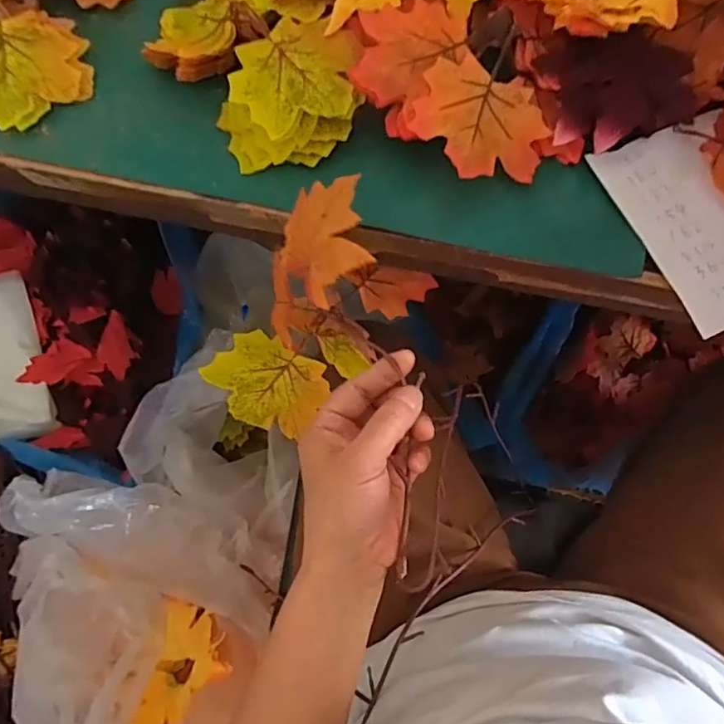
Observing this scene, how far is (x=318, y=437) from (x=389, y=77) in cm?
23.9

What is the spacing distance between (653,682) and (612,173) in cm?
32.8

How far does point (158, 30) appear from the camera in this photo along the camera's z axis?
1.487 feet

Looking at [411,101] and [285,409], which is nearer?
[411,101]

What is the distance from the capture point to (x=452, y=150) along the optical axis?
1.208 feet

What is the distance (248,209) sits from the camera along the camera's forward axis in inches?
15.84

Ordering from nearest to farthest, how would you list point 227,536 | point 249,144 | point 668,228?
point 668,228
point 249,144
point 227,536

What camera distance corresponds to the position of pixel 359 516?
0.31m

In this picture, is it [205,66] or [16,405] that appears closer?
[205,66]

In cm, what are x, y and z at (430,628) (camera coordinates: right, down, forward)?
(5.3, 20.4, 41.6)

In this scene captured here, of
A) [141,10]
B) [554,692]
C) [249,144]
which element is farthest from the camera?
[141,10]

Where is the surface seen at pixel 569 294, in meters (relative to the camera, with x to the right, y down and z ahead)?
(0.148, -0.047, 0.392)

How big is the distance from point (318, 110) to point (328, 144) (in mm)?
21

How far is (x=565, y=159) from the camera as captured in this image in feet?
1.26

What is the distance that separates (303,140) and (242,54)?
72 millimetres

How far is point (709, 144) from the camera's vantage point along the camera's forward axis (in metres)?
0.37

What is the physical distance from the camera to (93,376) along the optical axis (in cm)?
89.0

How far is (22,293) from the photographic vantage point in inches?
34.75

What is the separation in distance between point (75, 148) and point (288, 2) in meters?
0.18

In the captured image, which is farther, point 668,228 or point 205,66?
point 205,66

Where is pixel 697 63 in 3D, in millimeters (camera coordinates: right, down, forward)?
(229, -202, 382)

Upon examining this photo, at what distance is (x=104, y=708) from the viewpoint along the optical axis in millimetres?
538

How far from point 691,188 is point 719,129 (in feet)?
0.16
